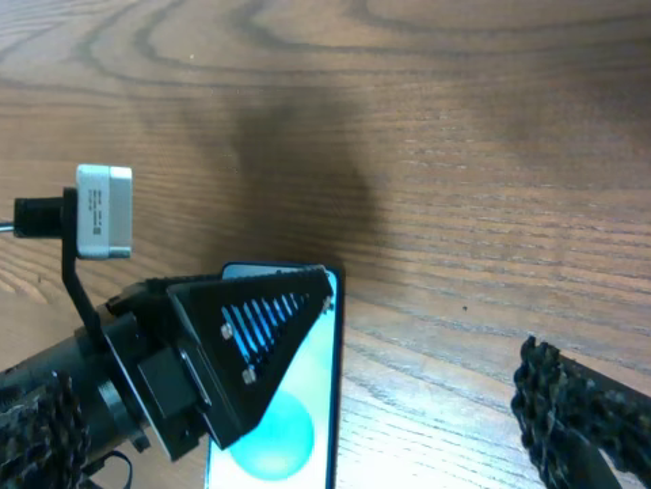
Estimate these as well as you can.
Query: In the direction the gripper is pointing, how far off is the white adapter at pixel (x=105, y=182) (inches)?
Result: 4.7 inches forward.
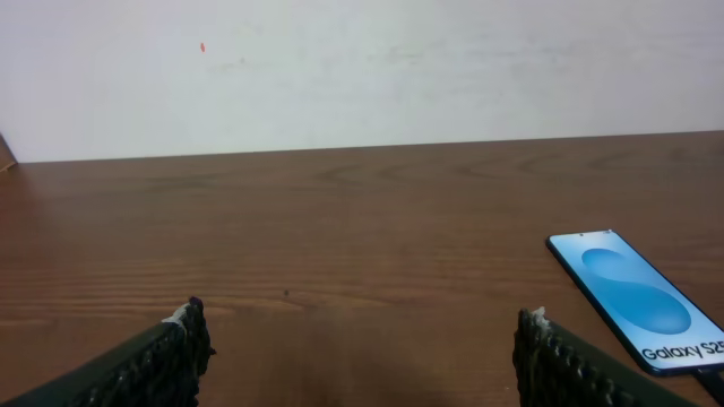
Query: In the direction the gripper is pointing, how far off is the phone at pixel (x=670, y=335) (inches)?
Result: 5.2 inches forward.
